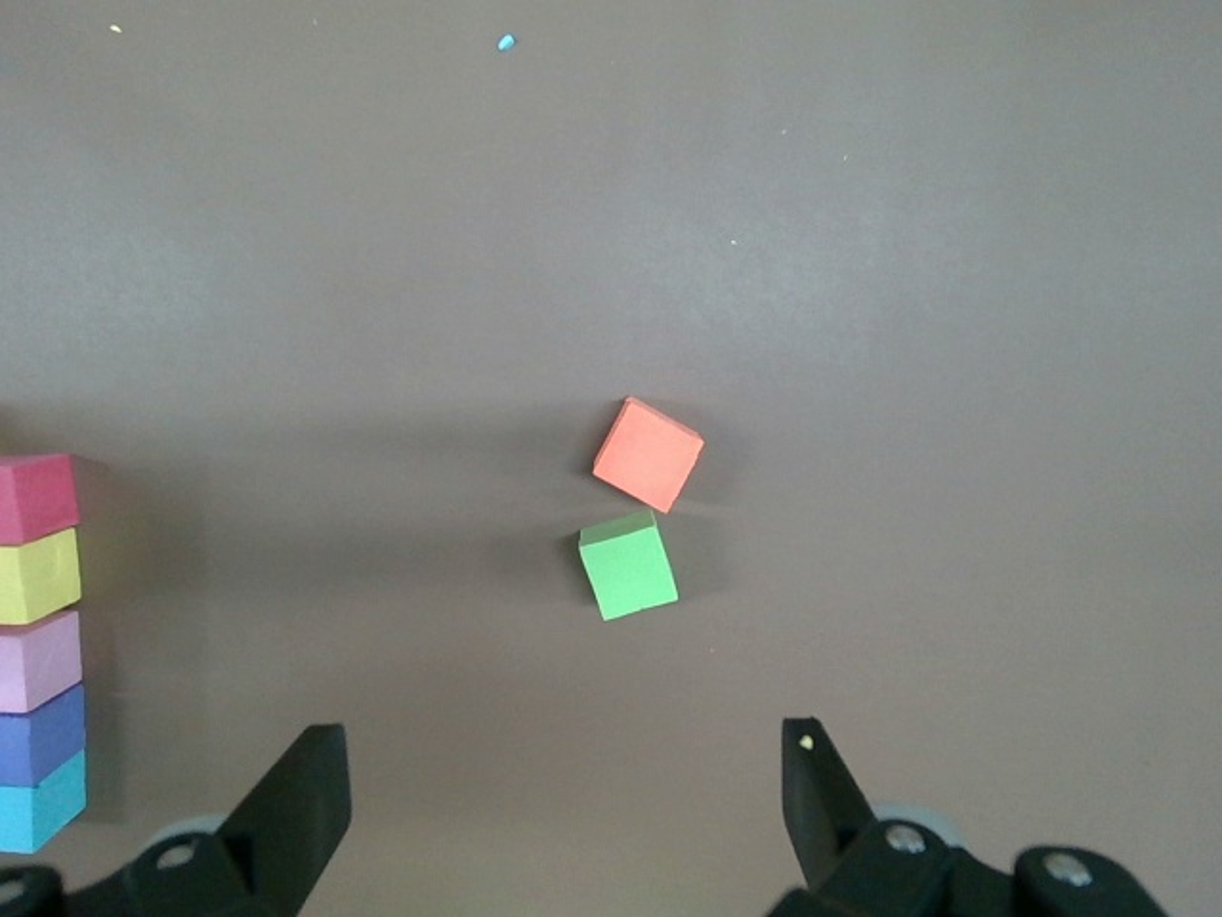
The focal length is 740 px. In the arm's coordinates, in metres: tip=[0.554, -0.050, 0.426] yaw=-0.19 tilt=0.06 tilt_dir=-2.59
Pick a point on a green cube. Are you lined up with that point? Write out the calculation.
Green cube: pixel (625, 562)
Where the gripper would land: (617, 465)
Error right in the picture: about 0.006 m
Error up in the picture: about -0.073 m
Picture right, in the arm's axes = (cos(yaw), sin(yaw)) = (cos(-0.19), sin(-0.19)) = (0.982, -0.189)
Picture up, in the arm's axes = (-sin(yaw), cos(yaw)) = (0.189, 0.982)
Move = error right * picture right + error up * picture up = 0.006 * (0.982, -0.189) + (-0.073) * (0.189, 0.982) = (-0.008, -0.073) m
Target = tip + move = (0.554, -0.050) + (-0.008, -0.073) = (0.546, -0.123) m
Length of the move = sqrt((-0.008)^2 + (-0.073)^2) = 0.073 m
Lined up (within 0.02 m)? 0.073 >= 0.02, so no
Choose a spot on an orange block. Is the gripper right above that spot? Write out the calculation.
Orange block: pixel (646, 457)
Where the gripper would land: (617, 465)
Error right in the picture: about 0.020 m
Error up in the picture: about 0.005 m
Picture right, in the arm's axes = (cos(yaw), sin(yaw)) = (cos(-0.19), sin(-0.19)) = (0.982, -0.189)
Picture up, in the arm's axes = (-sin(yaw), cos(yaw)) = (0.189, 0.982)
Move = error right * picture right + error up * picture up = 0.020 * (0.982, -0.189) + 0.005 * (0.189, 0.982) = (0.021, 0.001) m
Target = tip + move = (0.554, -0.050) + (0.021, 0.001) = (0.575, -0.049) m
Length of the move = sqrt(0.021^2 + 0.001^2) = 0.021 m
Lined up (within 0.02 m)? 0.021 >= 0.02, so no
